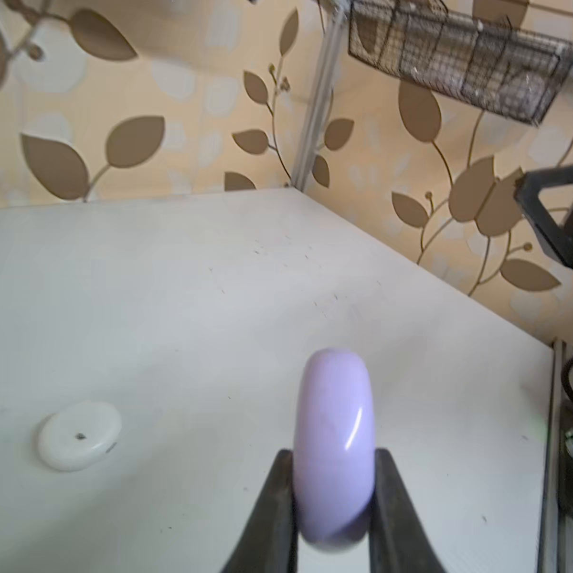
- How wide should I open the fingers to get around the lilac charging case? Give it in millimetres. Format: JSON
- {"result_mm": 21}
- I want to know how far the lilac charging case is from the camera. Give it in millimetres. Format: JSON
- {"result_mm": 82}
